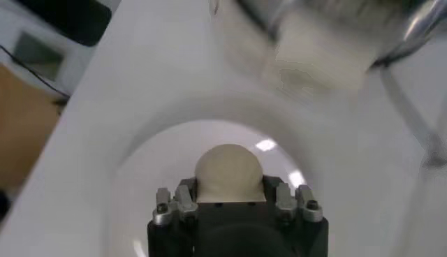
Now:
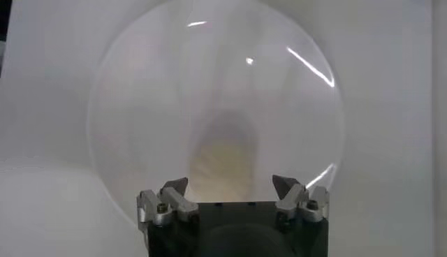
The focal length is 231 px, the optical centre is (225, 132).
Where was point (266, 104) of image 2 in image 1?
hidden
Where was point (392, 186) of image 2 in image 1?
out of view
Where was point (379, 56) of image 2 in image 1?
[361, 206]
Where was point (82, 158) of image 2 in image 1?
[90, 216]
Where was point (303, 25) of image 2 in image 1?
[306, 160]
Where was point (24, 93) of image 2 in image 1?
[65, 151]
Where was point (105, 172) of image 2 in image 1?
[104, 237]
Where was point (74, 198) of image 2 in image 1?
[72, 247]
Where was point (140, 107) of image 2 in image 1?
[149, 192]
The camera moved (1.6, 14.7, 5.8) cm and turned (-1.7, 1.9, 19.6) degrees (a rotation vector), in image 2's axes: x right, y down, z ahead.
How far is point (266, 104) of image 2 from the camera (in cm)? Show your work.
Same point in image 1: hidden, so can't triangulate
Estimated depth ≈ 31.2 cm
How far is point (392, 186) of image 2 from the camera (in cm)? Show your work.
Same point in image 1: out of view, so can't triangulate
Estimated depth ≈ 33.0 cm
